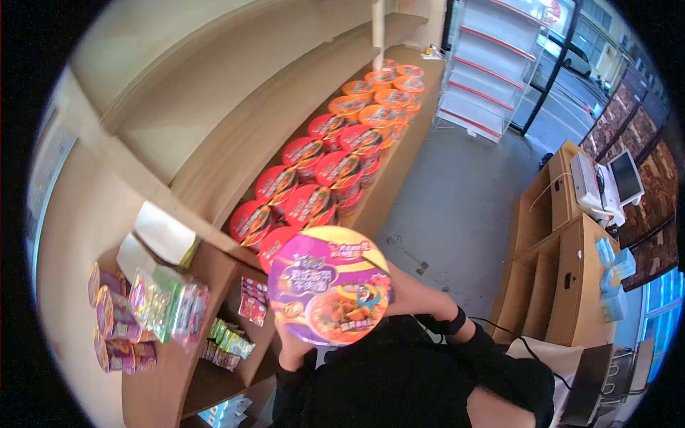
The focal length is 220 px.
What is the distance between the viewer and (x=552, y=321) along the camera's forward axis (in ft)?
1.877

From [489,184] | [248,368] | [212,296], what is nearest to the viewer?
[212,296]

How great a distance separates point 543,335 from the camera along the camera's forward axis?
1.928 ft

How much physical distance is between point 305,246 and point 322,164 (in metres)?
0.422

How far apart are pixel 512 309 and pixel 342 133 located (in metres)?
1.276

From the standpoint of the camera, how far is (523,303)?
90.8 cm

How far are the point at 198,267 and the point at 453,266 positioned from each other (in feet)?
4.757

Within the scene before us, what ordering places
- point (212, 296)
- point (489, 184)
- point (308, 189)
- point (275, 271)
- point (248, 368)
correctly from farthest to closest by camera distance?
1. point (489, 184)
2. point (248, 368)
3. point (308, 189)
4. point (212, 296)
5. point (275, 271)

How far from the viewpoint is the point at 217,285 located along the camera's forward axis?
43.9cm

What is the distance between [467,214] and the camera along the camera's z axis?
1.605 m

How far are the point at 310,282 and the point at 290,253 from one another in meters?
0.041

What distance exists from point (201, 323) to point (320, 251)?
16.81 inches

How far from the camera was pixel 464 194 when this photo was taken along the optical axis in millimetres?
1654

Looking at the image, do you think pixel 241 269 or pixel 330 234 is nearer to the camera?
pixel 330 234

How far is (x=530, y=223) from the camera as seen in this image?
1078 millimetres

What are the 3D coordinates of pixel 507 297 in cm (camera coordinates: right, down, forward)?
(92.8, 46.2, 107.3)

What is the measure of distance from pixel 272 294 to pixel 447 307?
0.274m

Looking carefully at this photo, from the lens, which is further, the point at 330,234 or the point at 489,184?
the point at 489,184

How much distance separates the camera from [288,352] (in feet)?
1.022

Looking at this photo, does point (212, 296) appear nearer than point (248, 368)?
Yes

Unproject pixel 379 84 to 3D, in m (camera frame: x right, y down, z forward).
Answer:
(0.090, -0.582, 0.786)

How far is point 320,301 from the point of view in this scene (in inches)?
8.84

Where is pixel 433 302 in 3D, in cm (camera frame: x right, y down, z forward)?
(12.5, 13.2, 33.3)
